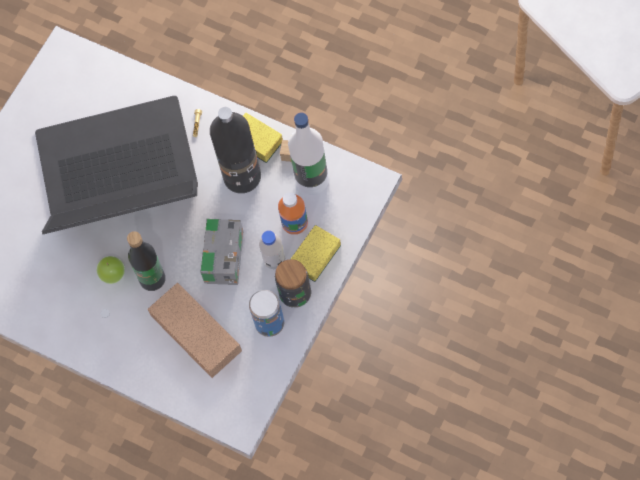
**Tell me the width of the bottle at <292, 213> in the real world.
A. 0.10m B. 0.05m C. 0.03m D. 0.18m**
B

**Check whether the box at <195, 330> measures more than 0.2m from side to side.
A. No B. Yes**
A

**Looking at the picture, what's the actual width of the jar?
A. 0.25m B. 0.13m C. 0.07m D. 0.04m**
C

**How long is the box at <195, 330> physically?
A. 0.21m B. 0.37m**
A

**Can you tell how far the box at <195, 330> is from the camera?
A. 5.86m B. 3.52m C. 2.12m D. 9.74m**
B

**What depth does the camera see the jar at?
A. 3.47m B. 5.97m**
A

